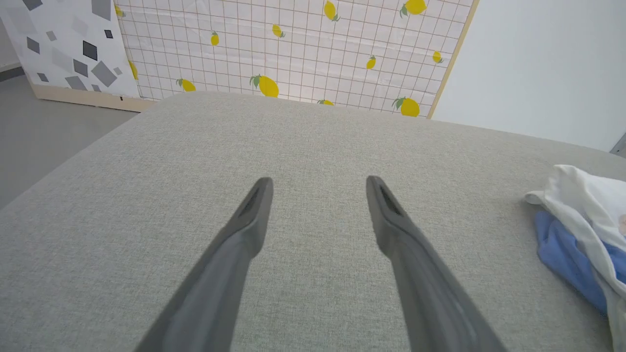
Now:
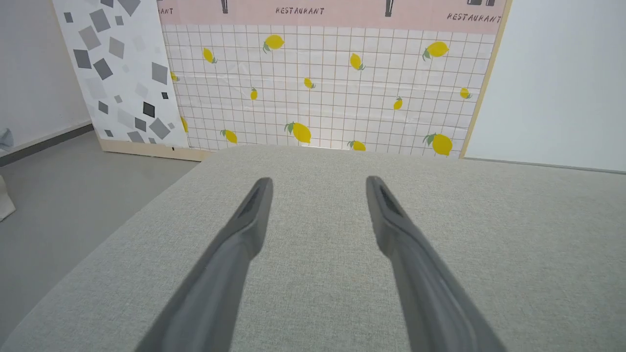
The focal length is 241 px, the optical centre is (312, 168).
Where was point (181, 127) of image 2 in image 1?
[129, 74]
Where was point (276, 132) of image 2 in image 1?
[240, 85]
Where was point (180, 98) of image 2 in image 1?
[127, 38]
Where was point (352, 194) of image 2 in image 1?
[319, 145]
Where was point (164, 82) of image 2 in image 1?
[107, 17]
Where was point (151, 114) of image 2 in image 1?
[93, 56]
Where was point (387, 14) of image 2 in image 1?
out of view
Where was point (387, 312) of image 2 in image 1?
[350, 260]
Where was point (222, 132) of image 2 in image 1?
[178, 81]
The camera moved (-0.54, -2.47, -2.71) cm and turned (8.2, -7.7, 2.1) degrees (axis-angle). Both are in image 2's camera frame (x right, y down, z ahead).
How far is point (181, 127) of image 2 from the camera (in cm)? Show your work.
Match in image 1: (129, 74)
Lens distortion: small
Corrected for the turn = (129, 74) rotated by (-8.2, 7.7, -2.1) degrees = (179, 123)
Disparity in y = 123 - 127 = -4 px, too small to triangulate
Depth ≈ 116.8 cm
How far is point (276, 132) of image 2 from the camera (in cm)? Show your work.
Match in image 1: (240, 85)
Lens distortion: small
Corrected for the turn = (240, 85) rotated by (-8.2, 7.7, -2.1) degrees = (274, 126)
Disparity in y = 126 - 132 = -6 px, too small to triangulate
Depth ≈ 109.5 cm
